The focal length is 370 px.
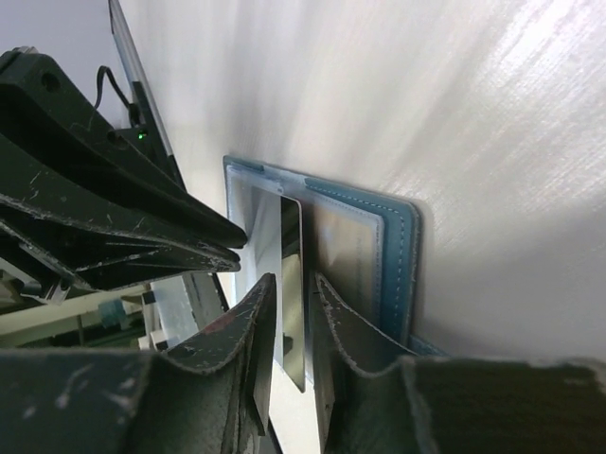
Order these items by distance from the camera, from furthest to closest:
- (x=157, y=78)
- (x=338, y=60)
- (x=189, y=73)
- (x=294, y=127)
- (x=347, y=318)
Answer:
(x=157, y=78) → (x=189, y=73) → (x=294, y=127) → (x=338, y=60) → (x=347, y=318)

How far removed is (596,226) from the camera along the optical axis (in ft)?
0.214

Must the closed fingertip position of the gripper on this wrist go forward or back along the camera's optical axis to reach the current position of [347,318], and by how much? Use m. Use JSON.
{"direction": "back", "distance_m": 0.052}

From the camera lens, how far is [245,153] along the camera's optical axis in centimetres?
20.5

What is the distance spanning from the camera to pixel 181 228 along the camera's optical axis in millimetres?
178

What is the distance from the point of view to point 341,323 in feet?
0.309

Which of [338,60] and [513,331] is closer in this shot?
[513,331]

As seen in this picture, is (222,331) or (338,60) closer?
(222,331)

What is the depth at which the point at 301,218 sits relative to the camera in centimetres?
14.9

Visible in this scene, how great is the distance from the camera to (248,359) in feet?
0.229

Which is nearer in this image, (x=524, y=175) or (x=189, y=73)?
(x=524, y=175)

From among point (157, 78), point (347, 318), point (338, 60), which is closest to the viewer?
point (347, 318)

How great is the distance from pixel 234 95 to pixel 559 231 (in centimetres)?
17.4

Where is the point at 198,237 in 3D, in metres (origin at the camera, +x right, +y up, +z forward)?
(-0.051, -0.004, 0.182)

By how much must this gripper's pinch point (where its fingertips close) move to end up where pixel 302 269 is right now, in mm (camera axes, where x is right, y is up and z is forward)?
(4, 4, 8)

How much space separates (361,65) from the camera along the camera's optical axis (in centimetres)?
11.0

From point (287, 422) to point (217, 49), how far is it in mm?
230

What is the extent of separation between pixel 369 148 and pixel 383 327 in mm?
57

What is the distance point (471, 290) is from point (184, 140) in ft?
0.962

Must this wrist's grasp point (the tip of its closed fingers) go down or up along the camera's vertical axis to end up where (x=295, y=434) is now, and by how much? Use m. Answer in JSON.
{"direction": "down", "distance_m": 0.104}

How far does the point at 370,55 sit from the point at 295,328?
116 mm

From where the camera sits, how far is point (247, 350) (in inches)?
2.99

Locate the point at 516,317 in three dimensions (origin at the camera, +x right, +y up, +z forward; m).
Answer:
(0.048, -0.019, 0.082)

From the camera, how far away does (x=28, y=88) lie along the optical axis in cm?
14.0

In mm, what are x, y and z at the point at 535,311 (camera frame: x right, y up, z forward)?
(49, -17, 78)

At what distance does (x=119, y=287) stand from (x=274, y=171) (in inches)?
4.13

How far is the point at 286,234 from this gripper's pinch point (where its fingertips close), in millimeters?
23
